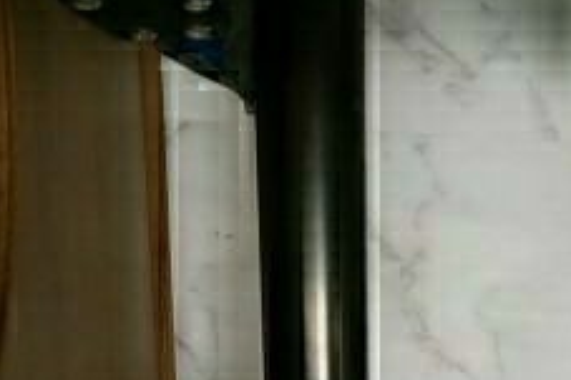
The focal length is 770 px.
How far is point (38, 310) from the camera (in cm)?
14.0
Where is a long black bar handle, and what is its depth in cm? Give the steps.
Position in the image: (313, 273)
Endpoints: (262, 272), (363, 269)
Apparent size = √((363 − 262)² + (272 − 269)²) = 101 px
Actual size ≈ 2.0 cm
Depth = focal length × actual size ÷ apparent size = 770 × 2.0 ÷ 101 = 15.2 cm
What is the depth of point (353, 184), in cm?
15.0
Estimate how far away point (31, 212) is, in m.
0.137
